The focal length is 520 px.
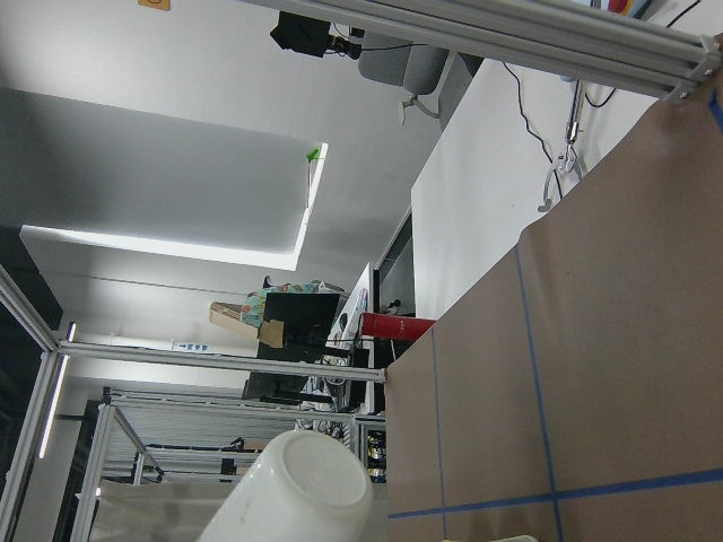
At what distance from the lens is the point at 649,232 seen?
598 mm

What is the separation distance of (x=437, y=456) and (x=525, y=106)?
78.0cm

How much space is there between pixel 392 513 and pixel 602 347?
92.4cm

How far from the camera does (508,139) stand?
119.3 centimetres

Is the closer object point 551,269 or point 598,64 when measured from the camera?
point 598,64

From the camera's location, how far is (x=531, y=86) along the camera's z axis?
112.2 centimetres

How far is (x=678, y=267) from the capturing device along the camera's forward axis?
0.551 metres

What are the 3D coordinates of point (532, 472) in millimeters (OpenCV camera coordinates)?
(250, 300, 769)

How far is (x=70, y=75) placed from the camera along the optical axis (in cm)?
290.4

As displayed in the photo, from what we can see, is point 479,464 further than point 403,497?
No

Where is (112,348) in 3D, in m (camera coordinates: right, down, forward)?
(-0.670, 0.212, 1.396)

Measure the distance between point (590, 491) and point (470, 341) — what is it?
41.5 cm

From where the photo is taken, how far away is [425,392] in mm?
1232

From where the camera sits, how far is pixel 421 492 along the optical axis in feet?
3.878

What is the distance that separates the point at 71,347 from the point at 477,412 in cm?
105.5

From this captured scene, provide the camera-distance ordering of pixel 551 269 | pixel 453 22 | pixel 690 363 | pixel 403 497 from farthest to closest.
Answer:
pixel 403 497, pixel 551 269, pixel 690 363, pixel 453 22

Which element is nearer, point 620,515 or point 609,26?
point 609,26

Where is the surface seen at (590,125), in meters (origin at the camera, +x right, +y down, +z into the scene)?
(0.392, -0.248, 0.901)

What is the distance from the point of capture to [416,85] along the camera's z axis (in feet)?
8.567

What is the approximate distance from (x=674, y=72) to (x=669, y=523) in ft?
1.498

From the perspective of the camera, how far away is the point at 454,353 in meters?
1.097

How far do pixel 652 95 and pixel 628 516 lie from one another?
461 mm

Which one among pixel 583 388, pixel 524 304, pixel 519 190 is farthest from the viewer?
pixel 519 190
